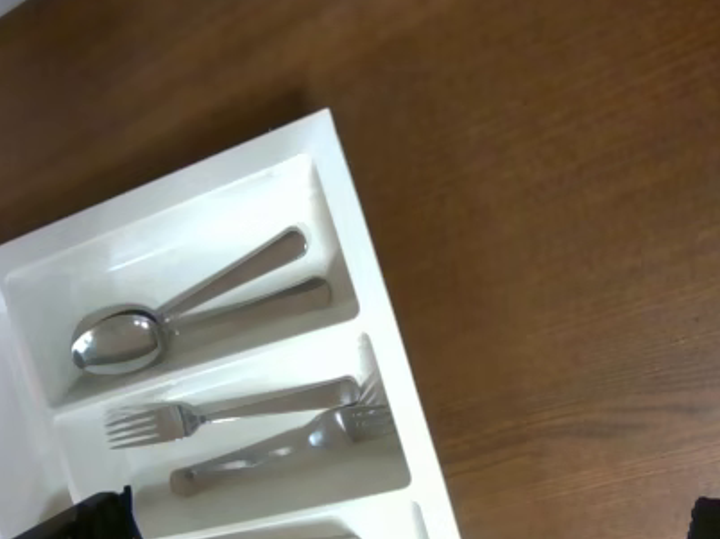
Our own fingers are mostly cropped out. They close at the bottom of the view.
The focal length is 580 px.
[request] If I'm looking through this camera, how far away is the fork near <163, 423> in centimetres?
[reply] roughly 41.8 centimetres
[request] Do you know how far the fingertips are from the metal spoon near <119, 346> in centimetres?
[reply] roughly 36.9 centimetres
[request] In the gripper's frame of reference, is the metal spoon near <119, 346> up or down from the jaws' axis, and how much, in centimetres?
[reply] down 11.9 centimetres
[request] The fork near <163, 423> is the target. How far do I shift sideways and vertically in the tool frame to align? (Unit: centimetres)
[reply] left 17.7 centimetres; down 17.6 centimetres
